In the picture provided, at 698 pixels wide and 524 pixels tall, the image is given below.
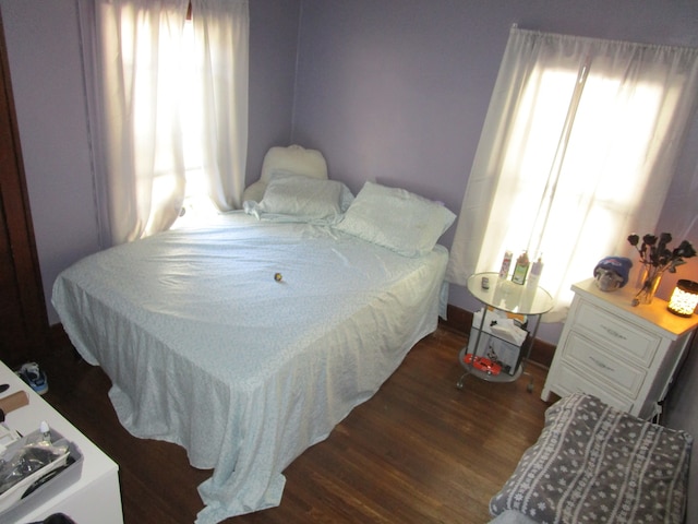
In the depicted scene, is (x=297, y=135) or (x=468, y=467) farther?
(x=297, y=135)

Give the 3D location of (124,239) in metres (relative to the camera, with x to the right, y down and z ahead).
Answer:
(-1.26, -0.13, 2.60)

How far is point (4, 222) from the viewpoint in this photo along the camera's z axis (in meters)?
2.17

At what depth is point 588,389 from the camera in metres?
2.44

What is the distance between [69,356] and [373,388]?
1666 mm

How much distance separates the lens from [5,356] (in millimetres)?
2363

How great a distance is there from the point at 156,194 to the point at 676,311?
2.82 meters

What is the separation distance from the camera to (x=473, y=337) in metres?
2.85

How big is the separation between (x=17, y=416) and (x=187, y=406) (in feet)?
1.95

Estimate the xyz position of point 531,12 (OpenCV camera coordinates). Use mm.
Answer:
(1007, -1374, 2545)

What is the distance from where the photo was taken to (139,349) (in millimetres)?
1936

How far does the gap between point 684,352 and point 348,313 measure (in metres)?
1.84

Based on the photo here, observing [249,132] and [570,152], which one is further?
[249,132]

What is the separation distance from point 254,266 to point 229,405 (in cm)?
92

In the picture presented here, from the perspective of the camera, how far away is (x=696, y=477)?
1.57m

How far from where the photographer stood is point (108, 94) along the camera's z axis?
229 centimetres

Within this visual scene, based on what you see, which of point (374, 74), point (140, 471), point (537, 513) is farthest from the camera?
point (374, 74)

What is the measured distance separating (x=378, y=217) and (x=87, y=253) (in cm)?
170

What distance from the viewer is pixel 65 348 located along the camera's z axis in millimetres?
2562

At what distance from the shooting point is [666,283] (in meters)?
2.47

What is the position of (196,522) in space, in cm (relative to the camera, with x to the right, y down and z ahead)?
(-57, 97, 172)

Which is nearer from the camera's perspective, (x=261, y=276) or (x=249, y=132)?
(x=261, y=276)

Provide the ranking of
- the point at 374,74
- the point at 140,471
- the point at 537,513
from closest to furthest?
1. the point at 537,513
2. the point at 140,471
3. the point at 374,74
